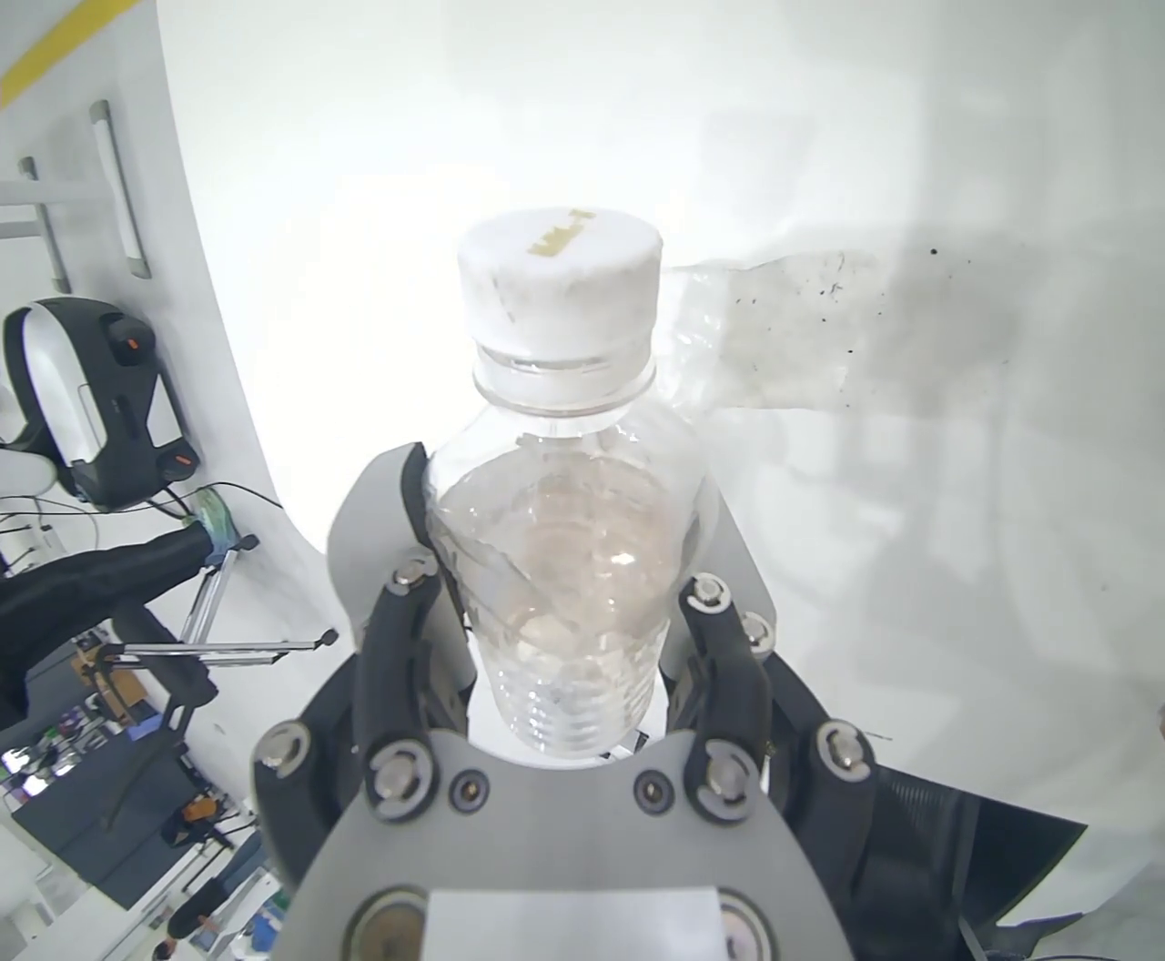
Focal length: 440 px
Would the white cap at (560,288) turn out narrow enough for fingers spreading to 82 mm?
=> yes
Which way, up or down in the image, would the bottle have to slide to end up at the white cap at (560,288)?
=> up
